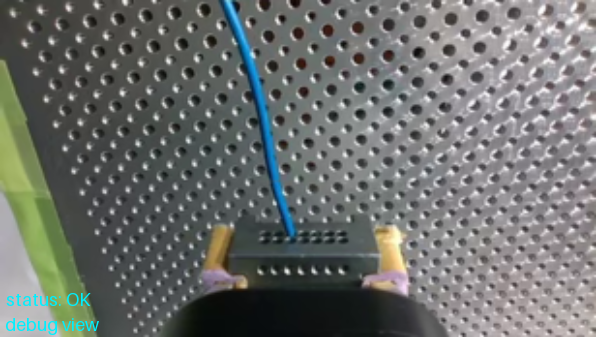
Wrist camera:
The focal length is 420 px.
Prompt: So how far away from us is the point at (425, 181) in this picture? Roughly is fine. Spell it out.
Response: Three hundred twenty-eight millimetres.

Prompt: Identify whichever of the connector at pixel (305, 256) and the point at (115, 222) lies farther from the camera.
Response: The point at (115, 222).

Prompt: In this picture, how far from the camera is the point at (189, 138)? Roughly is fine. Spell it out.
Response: Three hundred twenty-four millimetres.

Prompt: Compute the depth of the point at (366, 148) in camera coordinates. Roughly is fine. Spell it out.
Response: Three hundred seventeen millimetres.

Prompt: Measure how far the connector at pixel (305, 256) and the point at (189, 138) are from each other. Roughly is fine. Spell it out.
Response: Two hundred forty-three millimetres.

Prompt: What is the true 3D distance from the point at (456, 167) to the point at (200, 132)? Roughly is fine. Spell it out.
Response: One hundred ninety-seven millimetres.

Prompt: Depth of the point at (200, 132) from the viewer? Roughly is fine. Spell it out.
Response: Three hundred eighteen millimetres.

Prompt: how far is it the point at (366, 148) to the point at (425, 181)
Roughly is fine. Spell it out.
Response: Fifty-five millimetres.

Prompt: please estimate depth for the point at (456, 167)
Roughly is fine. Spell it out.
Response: Three hundred twenty-five millimetres.

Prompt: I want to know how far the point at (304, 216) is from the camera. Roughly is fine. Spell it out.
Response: Three hundred fifty-one millimetres.

